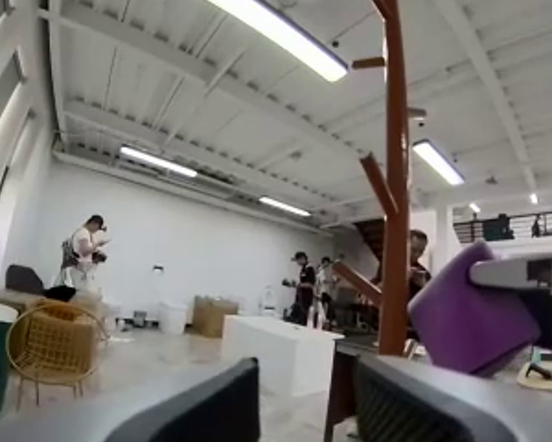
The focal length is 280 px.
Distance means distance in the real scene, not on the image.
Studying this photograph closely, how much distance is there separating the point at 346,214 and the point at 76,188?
457.0 cm

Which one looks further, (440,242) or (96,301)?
(440,242)

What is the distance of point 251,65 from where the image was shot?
2.299 m

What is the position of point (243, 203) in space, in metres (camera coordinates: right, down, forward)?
(-0.594, -0.322, 5.077)

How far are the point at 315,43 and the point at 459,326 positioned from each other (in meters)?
1.859

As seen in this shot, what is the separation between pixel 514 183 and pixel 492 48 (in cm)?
259.8

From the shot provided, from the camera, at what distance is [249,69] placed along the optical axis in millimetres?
2349

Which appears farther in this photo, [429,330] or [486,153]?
[486,153]

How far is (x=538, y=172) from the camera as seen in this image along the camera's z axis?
287.3 centimetres

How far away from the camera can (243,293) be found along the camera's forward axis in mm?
5248

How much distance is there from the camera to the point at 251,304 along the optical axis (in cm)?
530.8

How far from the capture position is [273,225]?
216.68 inches

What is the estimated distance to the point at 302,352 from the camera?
7.656 ft

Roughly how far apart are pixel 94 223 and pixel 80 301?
133.3 centimetres

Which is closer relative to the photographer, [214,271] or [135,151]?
[135,151]

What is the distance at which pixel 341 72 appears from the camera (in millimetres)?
1791

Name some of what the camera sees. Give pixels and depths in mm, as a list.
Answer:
- coat rack (391, 126): 361 mm

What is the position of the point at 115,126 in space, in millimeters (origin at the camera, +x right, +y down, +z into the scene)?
(-2113, -1222, 3313)
